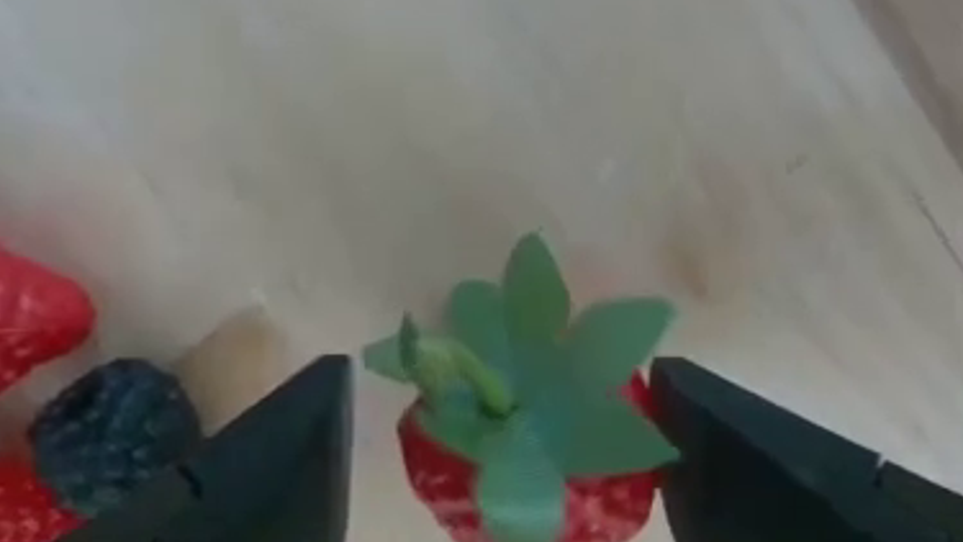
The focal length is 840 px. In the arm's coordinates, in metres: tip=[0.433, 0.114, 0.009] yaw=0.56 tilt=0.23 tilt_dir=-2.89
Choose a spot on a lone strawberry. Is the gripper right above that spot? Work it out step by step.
Lone strawberry: pixel (517, 461)
Spot straight below the gripper: (524, 395)
Error right in the image ≈ 0.001 m
Error up in the image ≈ -0.001 m
Image right, in the arm's axes = (cos(yaw), sin(yaw)) = (cos(0.56), sin(0.56)) = (0.847, 0.531)
Image up, in the arm's axes = (-sin(yaw), cos(yaw)) = (-0.531, 0.847)
Move = error right × image right + error up × image up = 0.001 × (0.847, 0.531) + (-0.001) × (-0.531, 0.847) = (0.001, 0.000) m
Goal = tip + move = (0.433, 0.114) + (0.001, 0.000) = (0.434, 0.114) m
Length of the move = √(0.001² + 0.000²) = 0.001 m
Lined up (within 0.02 m)? 0.001 < 0.02, so yes
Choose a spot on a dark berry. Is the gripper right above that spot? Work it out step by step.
Dark berry: pixel (116, 432)
Spot straight below the gripper: (524, 395)
Error right in the image ≈ -0.056 m
Error up in the image ≈ -0.008 m
Image right, in the arm's axes = (cos(yaw), sin(yaw)) = (cos(0.56), sin(0.56)) = (0.847, 0.531)
Image up, in the arm's axes = (-sin(yaw), cos(yaw)) = (-0.531, 0.847)
Move = error right × image right + error up × image up = -0.056 × (0.847, 0.531) + (-0.008) × (-0.531, 0.847) = (-0.043, -0.037) m
Goal = tip + move = (0.433, 0.114) + (-0.043, -0.037) = (0.390, 0.077) m
Length of the move = √((-0.043)² + (-0.037)²) = 0.057 m
Lined up (within 0.02 m)? 0.057 ≥ 0.02, so no
